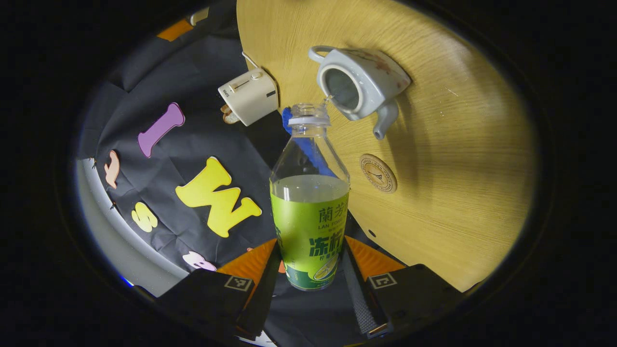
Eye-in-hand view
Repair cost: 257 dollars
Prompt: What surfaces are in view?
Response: There is a light wooden surface next to a black cloth-like one.

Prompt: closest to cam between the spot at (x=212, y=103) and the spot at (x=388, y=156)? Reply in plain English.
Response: The spot at (x=388, y=156) is closest.

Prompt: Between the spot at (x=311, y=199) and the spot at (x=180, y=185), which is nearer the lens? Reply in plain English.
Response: Going with the spot at (x=311, y=199).

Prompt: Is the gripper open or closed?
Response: It is partly open, with its jaws on either side of a bottle.

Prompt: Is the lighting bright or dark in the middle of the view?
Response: Bright

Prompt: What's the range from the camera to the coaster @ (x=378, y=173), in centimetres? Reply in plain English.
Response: 28.5 cm from the camera.

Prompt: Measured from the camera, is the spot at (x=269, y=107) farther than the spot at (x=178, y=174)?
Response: Nope.

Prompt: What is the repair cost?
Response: The repair cost is 257 dollars.

